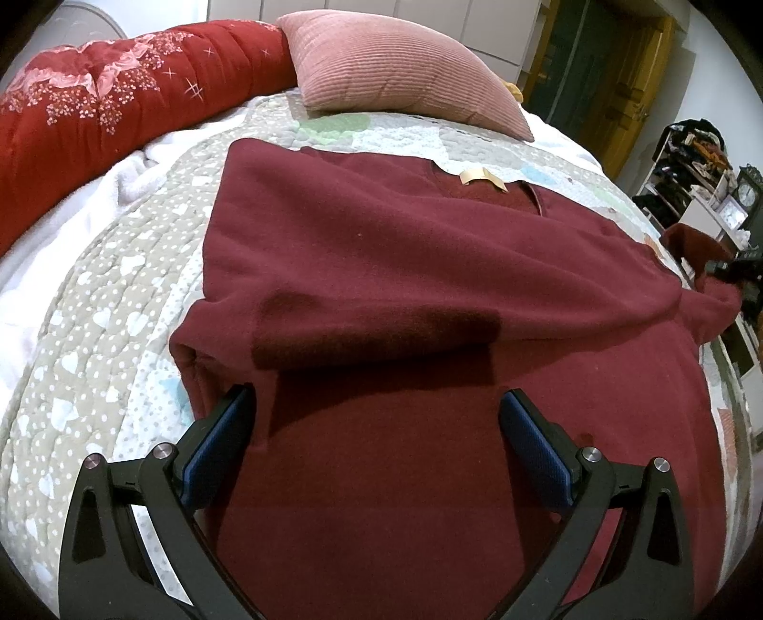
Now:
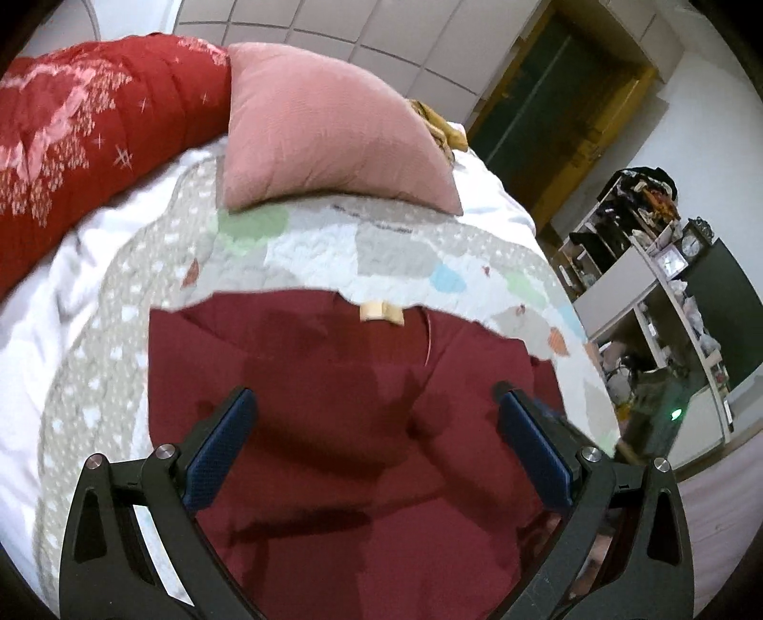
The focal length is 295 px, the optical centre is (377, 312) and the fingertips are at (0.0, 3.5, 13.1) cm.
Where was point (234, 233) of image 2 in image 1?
[317, 128]
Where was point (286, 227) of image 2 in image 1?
[369, 125]
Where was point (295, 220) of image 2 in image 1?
[377, 121]
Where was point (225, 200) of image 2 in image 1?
[304, 105]
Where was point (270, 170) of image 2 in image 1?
[347, 75]
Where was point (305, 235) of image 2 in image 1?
[389, 131]
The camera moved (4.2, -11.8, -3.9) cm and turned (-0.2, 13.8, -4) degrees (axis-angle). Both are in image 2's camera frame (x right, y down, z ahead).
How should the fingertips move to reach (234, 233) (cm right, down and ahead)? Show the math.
In image 1: (317, 128)
Lens distortion: too large to triangulate
Depth ≈ 28.1 cm
Right of the camera ≈ -15.3 cm
Down from the camera ≈ -8.5 cm
Offset = (right, down, depth) − fingertips = (-15.3, -8.5, 28.1) − (0.0, 3.5, 13.1) = (-15.3, -12.0, 15.0) cm
Between the fingers? no
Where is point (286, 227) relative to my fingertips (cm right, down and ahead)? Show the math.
In image 1: (369, 125)
Lens distortion: too large to triangulate
Depth ≈ 31.4 cm
Right of the camera ≈ -10.4 cm
Down from the camera ≈ -9.7 cm
Offset = (right, down, depth) − fingertips = (-10.4, -9.7, 31.4) − (0.0, 3.5, 13.1) = (-10.4, -13.2, 18.3) cm
Between the fingers? no
